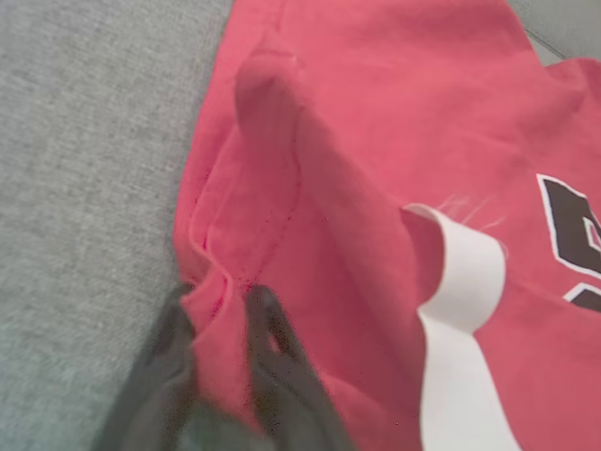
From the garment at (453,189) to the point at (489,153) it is 33mm.
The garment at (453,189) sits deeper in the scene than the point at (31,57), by 63mm.
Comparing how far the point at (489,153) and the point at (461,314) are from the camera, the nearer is the point at (461,314).
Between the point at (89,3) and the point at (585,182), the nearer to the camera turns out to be the point at (89,3).
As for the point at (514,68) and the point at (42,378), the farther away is the point at (514,68).
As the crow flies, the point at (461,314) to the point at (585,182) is 150mm.
